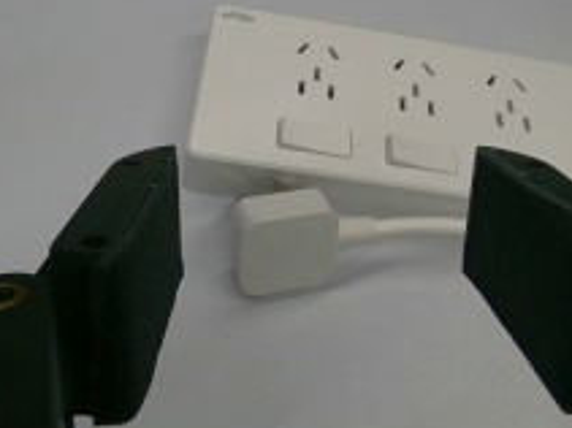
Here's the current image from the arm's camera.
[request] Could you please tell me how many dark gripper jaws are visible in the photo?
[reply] Two dark gripper jaws are visible.
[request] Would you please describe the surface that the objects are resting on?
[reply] They are resting on a plain, light grey surface.
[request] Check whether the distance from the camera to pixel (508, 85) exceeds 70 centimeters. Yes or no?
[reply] No.
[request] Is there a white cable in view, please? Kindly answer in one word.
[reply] Yes
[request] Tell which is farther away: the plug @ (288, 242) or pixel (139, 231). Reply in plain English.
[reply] That's the plug @ (288, 242).
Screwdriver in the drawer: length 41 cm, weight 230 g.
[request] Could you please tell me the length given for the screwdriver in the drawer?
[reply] The screwdriver in the drawer is given as 41 cm long.
